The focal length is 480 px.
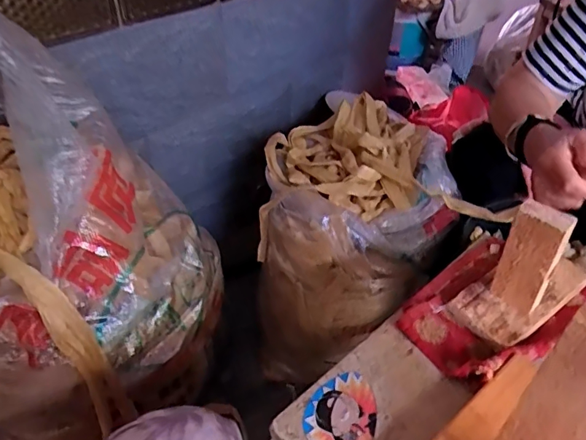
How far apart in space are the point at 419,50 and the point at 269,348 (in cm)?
134.2

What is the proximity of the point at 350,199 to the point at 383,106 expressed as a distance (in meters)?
0.29

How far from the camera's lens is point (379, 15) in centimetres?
119.0

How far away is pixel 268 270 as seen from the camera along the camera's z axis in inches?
35.40

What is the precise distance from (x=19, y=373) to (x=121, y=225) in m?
0.18

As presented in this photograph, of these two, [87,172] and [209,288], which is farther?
[209,288]

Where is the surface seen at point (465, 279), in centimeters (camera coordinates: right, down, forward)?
(19.0, 6.5, 52.5)

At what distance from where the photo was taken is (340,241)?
69.4 cm

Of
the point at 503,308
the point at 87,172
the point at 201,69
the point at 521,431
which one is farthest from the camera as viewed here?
the point at 201,69

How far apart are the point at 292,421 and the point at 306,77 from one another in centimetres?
82.4

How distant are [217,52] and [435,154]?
41.4cm

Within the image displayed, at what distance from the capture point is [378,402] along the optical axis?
423mm

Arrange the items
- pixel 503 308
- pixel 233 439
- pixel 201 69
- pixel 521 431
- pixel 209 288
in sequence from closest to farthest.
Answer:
1. pixel 521 431
2. pixel 233 439
3. pixel 503 308
4. pixel 209 288
5. pixel 201 69

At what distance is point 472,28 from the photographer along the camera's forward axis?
5.524 ft

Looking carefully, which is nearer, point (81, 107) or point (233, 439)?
point (233, 439)

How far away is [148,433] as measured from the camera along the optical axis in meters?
0.38

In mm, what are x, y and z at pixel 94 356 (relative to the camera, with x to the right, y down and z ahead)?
(-226, 155, 542)

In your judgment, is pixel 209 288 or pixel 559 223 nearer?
pixel 559 223

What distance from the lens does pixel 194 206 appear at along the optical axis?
1.07 metres

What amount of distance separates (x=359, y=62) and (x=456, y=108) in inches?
11.94

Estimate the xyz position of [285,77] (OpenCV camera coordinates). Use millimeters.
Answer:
(-17, -308, 1026)

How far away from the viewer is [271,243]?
0.81 meters

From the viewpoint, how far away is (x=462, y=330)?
18.68 inches
